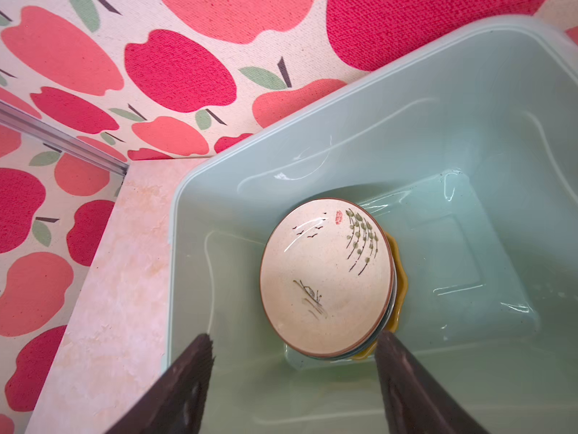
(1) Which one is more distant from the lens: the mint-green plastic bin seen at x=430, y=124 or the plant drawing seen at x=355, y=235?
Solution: the plant drawing
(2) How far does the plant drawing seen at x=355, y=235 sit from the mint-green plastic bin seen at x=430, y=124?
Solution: 144 mm
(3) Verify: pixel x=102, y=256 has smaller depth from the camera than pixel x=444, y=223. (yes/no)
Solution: no
